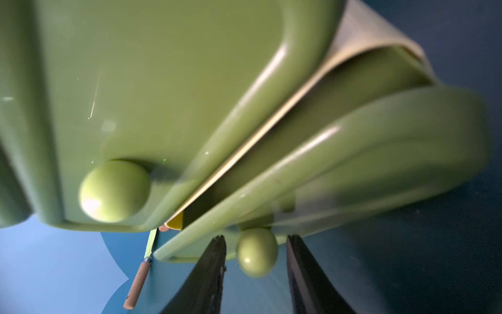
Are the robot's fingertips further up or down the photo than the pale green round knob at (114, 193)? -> down
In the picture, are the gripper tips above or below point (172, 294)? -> above
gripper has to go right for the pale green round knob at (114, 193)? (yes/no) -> no
